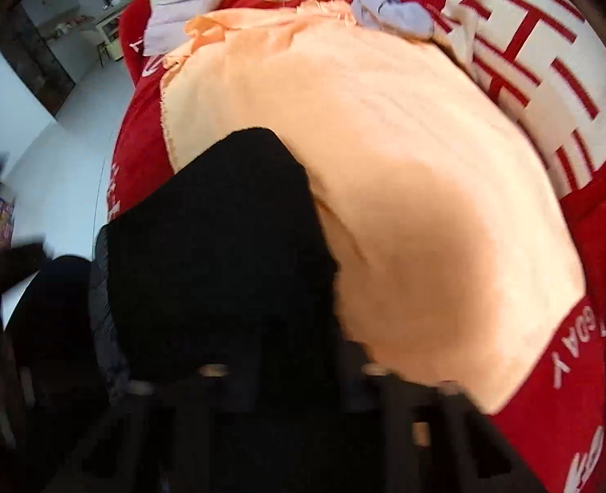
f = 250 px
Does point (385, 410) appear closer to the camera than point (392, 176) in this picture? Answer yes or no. yes
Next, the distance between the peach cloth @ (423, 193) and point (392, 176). 24 millimetres
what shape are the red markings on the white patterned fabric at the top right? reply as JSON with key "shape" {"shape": "straight bars"}
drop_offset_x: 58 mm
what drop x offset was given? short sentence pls The given drop x offset is 58 mm.
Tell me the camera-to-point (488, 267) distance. 136 millimetres
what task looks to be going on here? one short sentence It looks like fabric items are being handled, maybe folded or laid out.
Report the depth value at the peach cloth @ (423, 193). 154 millimetres
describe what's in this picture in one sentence A peach cloth is spread over a red surface with white lettering, with a black piece of fabric in front of it and a pale tiled floor off to the left.
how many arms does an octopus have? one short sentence An octopus has eight arms.
